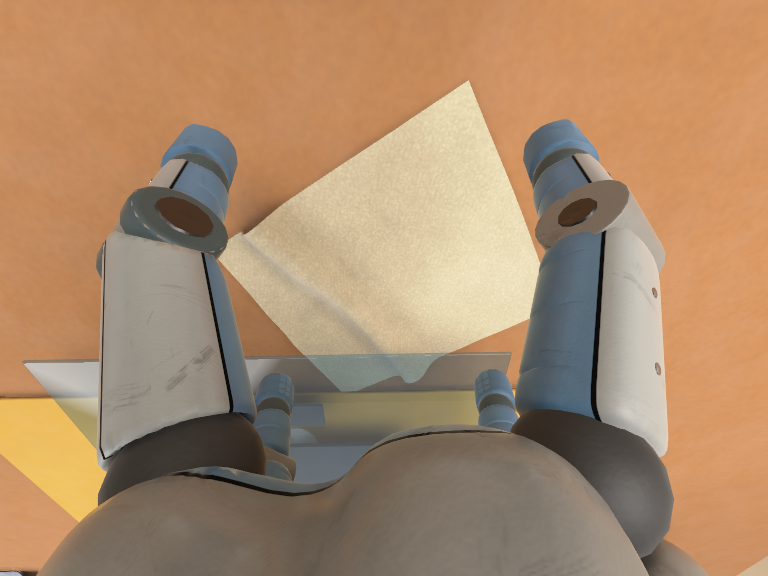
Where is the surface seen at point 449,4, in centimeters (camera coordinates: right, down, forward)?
(3.3, -14.2, 15.4)

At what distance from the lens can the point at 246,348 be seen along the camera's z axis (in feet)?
0.89

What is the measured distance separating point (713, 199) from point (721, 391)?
0.22 m

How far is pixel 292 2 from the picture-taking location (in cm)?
15.3

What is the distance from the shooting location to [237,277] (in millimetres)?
231

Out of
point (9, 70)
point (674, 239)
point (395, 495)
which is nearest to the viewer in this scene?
point (395, 495)

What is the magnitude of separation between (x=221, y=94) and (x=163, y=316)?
17.2cm

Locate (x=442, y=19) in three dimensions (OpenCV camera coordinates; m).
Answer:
(0.030, -0.137, 0.157)

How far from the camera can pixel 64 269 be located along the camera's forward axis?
0.23 metres

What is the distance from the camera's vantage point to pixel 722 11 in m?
0.16

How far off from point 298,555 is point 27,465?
1.768 feet

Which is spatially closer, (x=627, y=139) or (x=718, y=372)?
(x=627, y=139)

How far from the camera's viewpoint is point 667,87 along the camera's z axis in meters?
0.17

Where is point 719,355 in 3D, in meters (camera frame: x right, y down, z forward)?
(0.307, 0.062, 0.281)

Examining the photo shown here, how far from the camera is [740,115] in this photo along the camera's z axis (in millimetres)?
181

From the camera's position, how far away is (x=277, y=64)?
165 mm

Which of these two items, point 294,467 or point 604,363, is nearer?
point 604,363

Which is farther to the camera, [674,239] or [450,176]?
[674,239]

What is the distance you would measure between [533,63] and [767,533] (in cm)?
79.2

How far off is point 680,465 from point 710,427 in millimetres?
75

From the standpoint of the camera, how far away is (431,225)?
21.3 cm

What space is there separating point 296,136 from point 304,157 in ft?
0.04

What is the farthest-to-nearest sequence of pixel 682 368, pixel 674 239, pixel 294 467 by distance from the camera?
pixel 682 368, pixel 674 239, pixel 294 467
